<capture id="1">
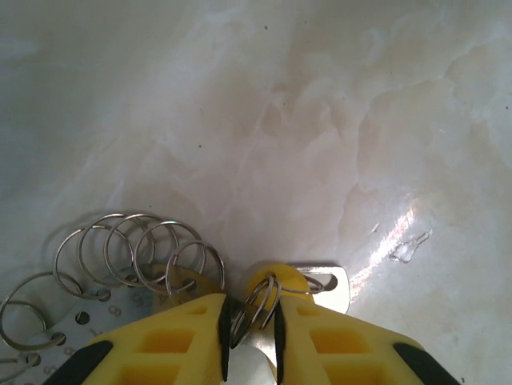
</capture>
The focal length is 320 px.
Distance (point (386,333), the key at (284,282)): 40 millimetres
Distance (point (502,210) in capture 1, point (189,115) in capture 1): 120 millimetres
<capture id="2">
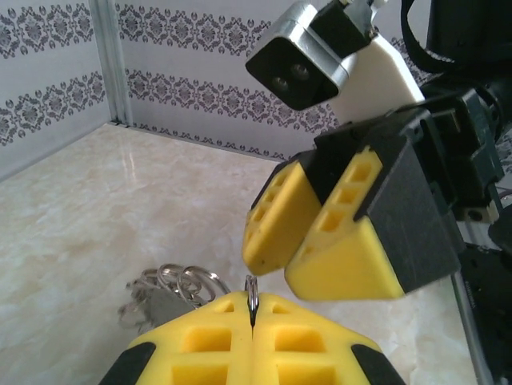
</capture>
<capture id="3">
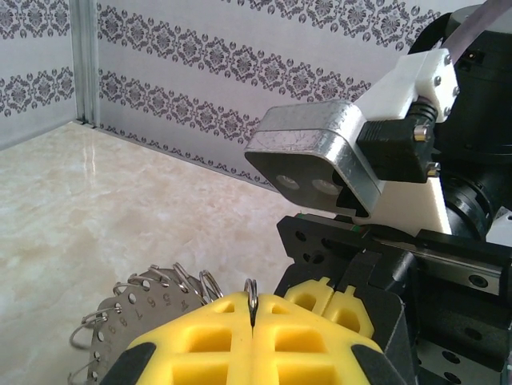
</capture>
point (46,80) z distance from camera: 644 millimetres
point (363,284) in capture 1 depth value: 112 millimetres
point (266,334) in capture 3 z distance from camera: 68 millimetres
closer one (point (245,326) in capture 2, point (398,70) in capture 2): point (245,326) in capture 2
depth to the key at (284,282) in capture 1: 103 millimetres
